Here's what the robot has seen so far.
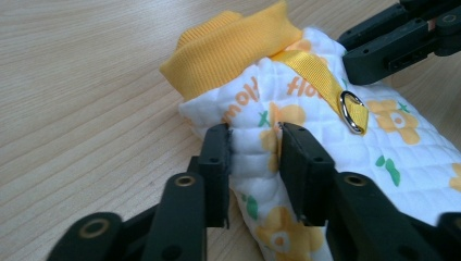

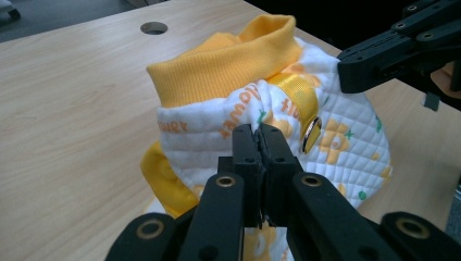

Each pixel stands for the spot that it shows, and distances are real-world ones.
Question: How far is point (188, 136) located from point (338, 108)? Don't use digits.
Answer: Eleven centimetres

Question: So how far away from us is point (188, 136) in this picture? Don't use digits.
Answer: Twelve centimetres

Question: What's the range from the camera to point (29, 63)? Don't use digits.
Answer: Thirty-four centimetres

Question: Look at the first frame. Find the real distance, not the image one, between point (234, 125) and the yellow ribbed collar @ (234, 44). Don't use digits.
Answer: Four centimetres

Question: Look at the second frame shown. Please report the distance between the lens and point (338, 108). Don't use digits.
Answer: Sixteen centimetres

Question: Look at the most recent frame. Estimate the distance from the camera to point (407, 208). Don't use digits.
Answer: Twenty-five centimetres

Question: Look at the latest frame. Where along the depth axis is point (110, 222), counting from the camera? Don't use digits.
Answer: Twenty-two centimetres

